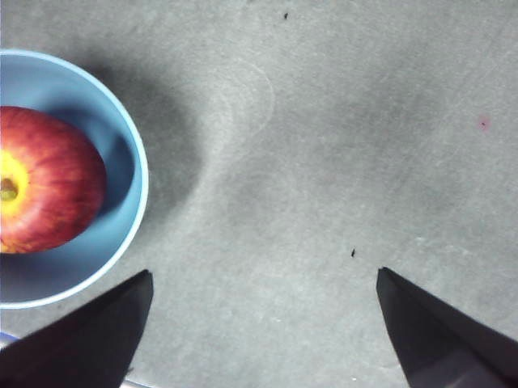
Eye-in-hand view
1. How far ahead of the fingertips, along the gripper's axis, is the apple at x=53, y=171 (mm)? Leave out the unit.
54
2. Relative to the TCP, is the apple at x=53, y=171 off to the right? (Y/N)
N
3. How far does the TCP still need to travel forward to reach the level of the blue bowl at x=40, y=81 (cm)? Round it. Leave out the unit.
10
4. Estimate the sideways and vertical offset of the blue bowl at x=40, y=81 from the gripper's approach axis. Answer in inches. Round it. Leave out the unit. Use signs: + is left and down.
(5, -2)
